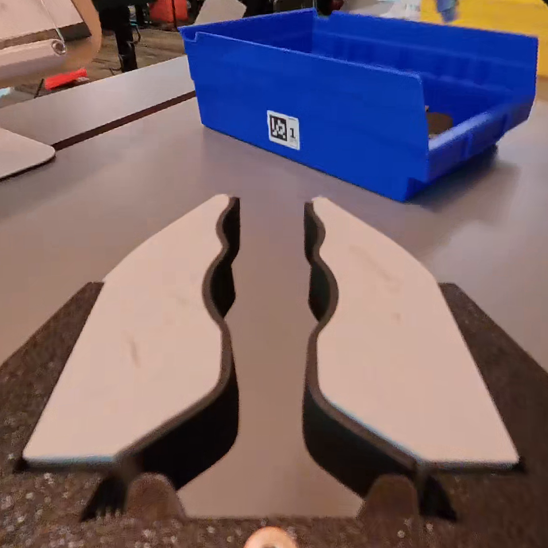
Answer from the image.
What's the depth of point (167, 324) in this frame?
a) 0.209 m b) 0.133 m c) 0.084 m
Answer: c)
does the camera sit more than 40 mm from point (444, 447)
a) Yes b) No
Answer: a)
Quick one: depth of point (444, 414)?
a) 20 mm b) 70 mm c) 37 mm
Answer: b)
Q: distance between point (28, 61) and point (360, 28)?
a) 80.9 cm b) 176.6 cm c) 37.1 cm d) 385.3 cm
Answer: c)
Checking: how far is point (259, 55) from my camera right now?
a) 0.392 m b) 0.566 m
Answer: a)
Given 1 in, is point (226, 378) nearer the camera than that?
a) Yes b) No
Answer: b)
